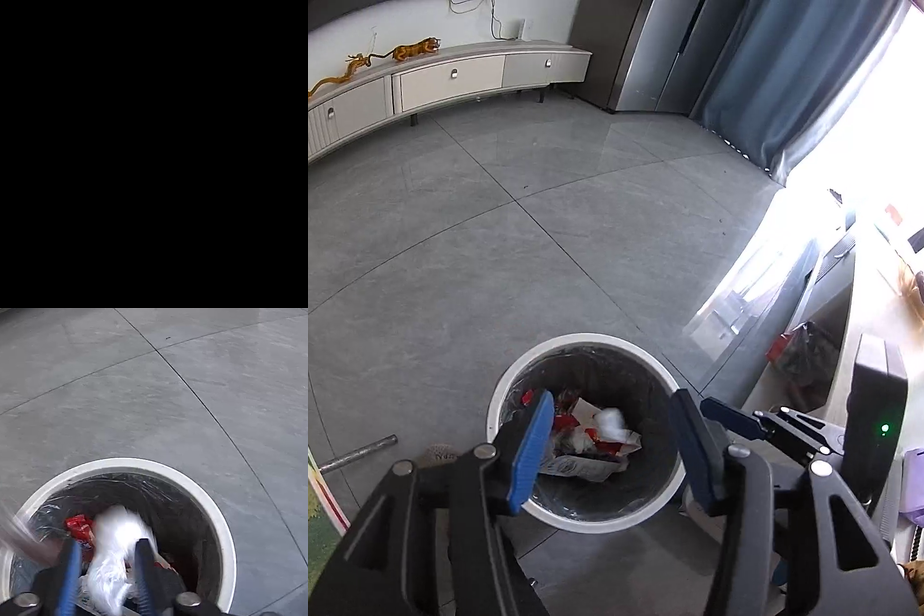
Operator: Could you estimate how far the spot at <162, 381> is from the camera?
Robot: 806 mm.
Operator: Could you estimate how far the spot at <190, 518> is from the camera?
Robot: 316 mm.
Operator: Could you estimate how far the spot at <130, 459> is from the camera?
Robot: 323 mm.
